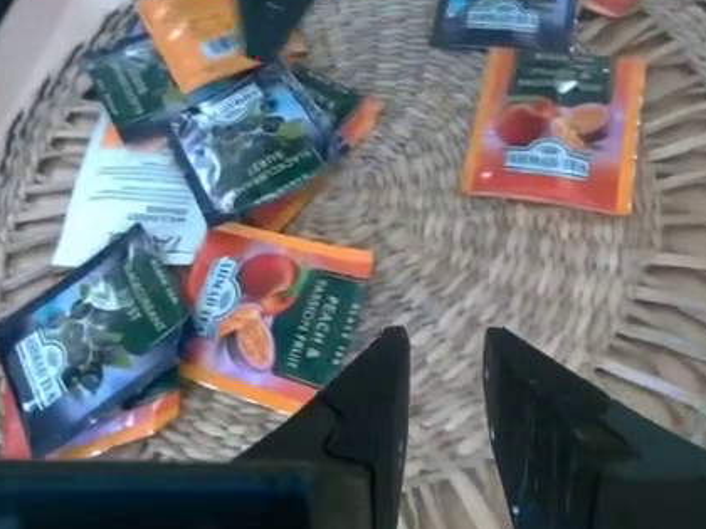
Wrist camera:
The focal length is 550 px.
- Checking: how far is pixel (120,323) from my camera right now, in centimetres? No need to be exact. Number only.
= 22
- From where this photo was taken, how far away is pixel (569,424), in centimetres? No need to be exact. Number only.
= 7
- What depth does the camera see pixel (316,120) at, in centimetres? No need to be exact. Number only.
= 25
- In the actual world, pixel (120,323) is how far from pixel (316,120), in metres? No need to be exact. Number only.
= 0.12
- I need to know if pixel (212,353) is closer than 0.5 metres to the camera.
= yes
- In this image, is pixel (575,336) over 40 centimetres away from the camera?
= no
